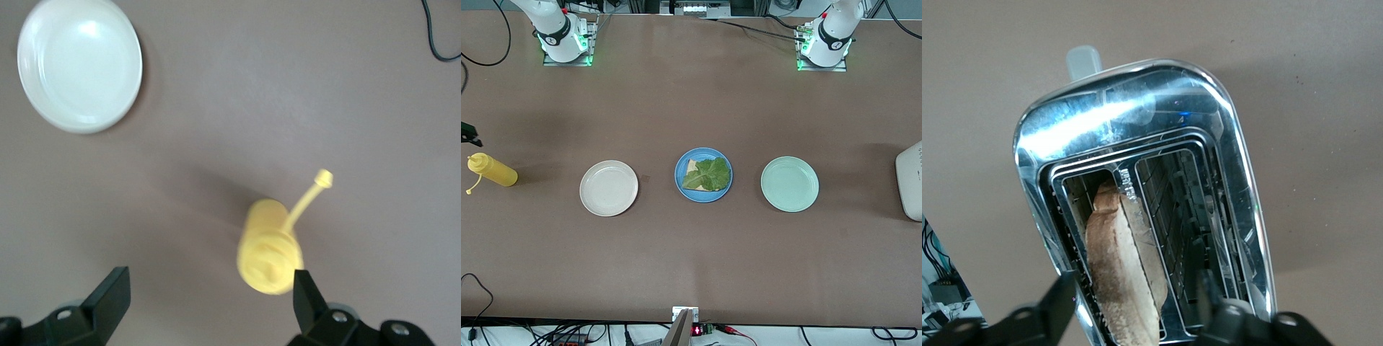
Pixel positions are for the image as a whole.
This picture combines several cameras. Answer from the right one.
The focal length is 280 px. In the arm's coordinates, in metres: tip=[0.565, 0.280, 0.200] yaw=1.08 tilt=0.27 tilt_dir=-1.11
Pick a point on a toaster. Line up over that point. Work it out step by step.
Toaster: pixel (1138, 108)
Going straight down, the gripper lands at: (1137, 281)
Gap right in the image ≈ -0.001 m
Gap up in the image ≈ 0.097 m
Image right, in the arm's axes = (cos(yaw), sin(yaw)) = (cos(1.08), sin(1.08)) = (0.471, 0.882)
Image up, in the arm's axes = (-sin(yaw), cos(yaw)) = (-0.882, 0.471)
Move = gap right · image right + gap up · image up = -0.001 · (0.471, 0.882) + 0.097 · (-0.882, 0.471) = (-0.086, 0.045) m
New position = tip + move = (0.565, 0.280) + (-0.086, 0.045) = (0.479, 0.325) m
Length of the move = √((-0.086)² + 0.045²) = 0.097 m
Already lined up (within 0.02 m)? 0.097 ≥ 0.02, so no
